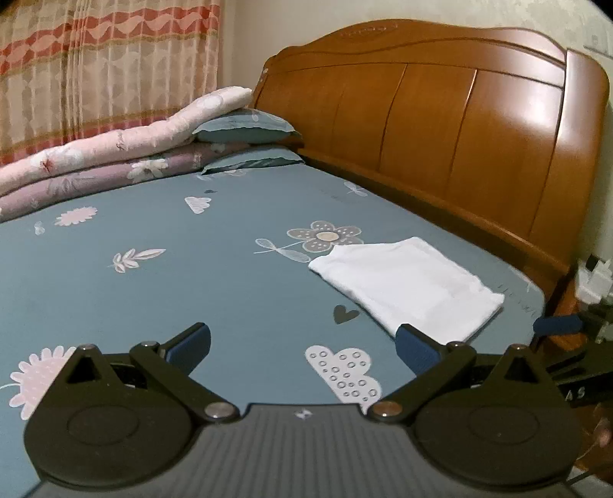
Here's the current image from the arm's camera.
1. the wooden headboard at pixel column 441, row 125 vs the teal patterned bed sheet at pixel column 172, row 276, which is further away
the wooden headboard
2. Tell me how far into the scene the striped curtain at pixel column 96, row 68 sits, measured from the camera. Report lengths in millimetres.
about 1416 millimeters
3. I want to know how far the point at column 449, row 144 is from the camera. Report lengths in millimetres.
about 643 millimeters
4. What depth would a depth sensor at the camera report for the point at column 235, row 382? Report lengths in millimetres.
about 297 millimeters
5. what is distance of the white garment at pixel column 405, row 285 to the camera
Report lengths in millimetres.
about 430 millimeters
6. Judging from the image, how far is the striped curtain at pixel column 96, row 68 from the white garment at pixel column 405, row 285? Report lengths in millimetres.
about 2566 millimeters
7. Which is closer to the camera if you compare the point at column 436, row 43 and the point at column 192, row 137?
the point at column 436, row 43
